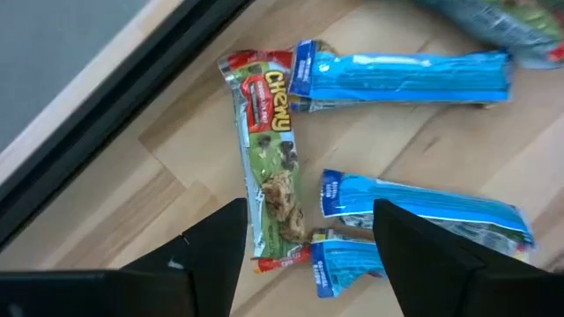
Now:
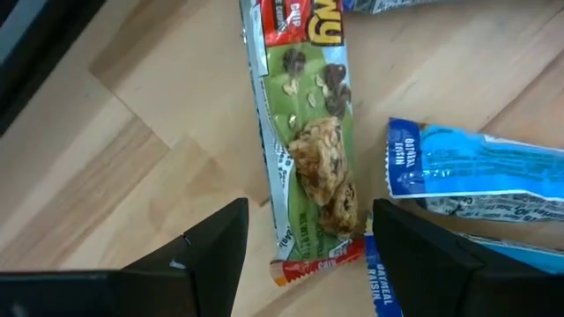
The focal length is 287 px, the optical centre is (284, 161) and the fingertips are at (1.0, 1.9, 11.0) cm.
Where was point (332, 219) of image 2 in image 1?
[288, 230]
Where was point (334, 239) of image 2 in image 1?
[290, 244]
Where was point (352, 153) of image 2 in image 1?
[299, 190]
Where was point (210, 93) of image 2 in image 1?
[213, 154]
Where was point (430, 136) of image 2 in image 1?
[344, 180]
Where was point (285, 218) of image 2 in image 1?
[259, 229]
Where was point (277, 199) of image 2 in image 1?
[254, 218]
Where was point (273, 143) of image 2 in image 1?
[252, 184]
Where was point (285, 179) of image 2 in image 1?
[259, 206]
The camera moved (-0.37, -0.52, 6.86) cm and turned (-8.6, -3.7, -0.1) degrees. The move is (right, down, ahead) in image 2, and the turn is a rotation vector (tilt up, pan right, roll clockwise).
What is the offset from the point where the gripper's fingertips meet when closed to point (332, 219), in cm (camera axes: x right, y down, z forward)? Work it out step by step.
Same point in image 1: (288, 230)
Lens distortion: small
Without the rotation = (288, 230) rotated by (8.6, 3.7, 0.1) degrees = (306, 186)
Disparity in y = 186 − 219 = -33 px
Pixels from centre = 186 − 161 = 25 px
Depth = (focal length × move down − pixels from centre × move ahead) / disparity = (287 × (-0.52) − 25 × 6.86) / (-33) = (-149.24 − 171.5) / (-33) = -320.74 / (-33) = 9.7 cm
Right of the camera = (x − centre x) × depth / focal length = (332 − 284) × 9.7 / 287 = 1.6 cm
Down from the camera = (y − centre y) × depth / focal length = (219 − 161) × 9.7 / 287 = 2.0 cm
From the fingertips = (right, down, depth) − fingertips = (1.6, 2.0, 9.7) − (1.0, 1.9, 11.0) = (0.6, 0.1, -1.3) cm
Between the fingers? yes
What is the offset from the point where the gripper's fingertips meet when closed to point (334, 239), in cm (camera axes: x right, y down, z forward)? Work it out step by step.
Same point in image 1: (290, 244)
Lens distortion: small
Without the rotation = (290, 244) rotated by (8.6, 3.7, 0.1) degrees = (308, 199)
Disparity in y = 199 − 239 = -40 px
Pixels from centre = 199 − 161 = 38 px
Depth = (focal length × move down − pixels from centre × move ahead) / disparity = (287 × (-0.52) − 38 × 6.86) / (-40) = (-149.24 − 260.68) / (-40) = -409.92 / (-40) = 10.2 cm
Right of the camera = (x − centre x) × depth / focal length = (334 − 284) × 10.2 / 287 = 1.8 cm
Down from the camera = (y − centre y) × depth / focal length = (239 − 161) × 10.2 / 287 = 2.8 cm
From the fingertips = (right, down, depth) − fingertips = (1.8, 2.8, 10.2) − (1.0, 1.9, 11.0) = (0.8, 0.9, -0.8) cm
Between the fingers? yes
